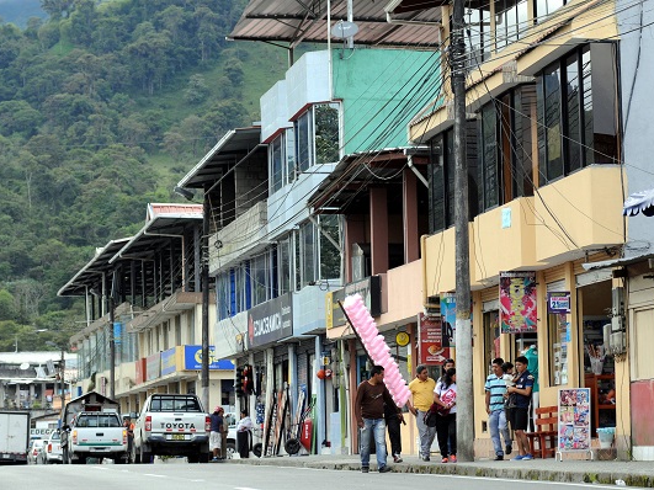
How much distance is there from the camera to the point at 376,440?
995 inches

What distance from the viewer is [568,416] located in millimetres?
24717

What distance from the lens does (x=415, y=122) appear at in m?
33.7

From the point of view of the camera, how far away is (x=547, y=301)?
87.3 feet

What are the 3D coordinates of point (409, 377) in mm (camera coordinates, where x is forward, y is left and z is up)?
(37244, -2039, -3271)

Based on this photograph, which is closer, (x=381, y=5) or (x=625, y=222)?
(x=625, y=222)

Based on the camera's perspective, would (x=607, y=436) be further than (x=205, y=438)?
No

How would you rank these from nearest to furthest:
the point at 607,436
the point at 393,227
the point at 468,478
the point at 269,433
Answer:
1. the point at 468,478
2. the point at 607,436
3. the point at 393,227
4. the point at 269,433

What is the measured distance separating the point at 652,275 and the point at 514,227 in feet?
14.6

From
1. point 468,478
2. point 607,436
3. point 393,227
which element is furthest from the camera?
point 393,227

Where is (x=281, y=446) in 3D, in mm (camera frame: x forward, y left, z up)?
(48518, 1468, -6487)

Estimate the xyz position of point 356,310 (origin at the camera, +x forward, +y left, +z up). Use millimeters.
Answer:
(34541, -677, -1510)

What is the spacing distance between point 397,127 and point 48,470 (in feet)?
50.3

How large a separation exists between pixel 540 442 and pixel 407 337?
377 inches

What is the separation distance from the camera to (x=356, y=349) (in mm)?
41074

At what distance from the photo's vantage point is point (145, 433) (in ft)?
137

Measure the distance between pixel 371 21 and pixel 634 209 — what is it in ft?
82.1

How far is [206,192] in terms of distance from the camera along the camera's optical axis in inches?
2216

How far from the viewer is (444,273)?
3234cm

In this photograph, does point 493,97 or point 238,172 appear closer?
point 493,97

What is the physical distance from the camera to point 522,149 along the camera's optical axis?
28.2 meters

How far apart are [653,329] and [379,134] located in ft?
60.6

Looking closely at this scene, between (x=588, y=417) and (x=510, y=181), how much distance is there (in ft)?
19.6
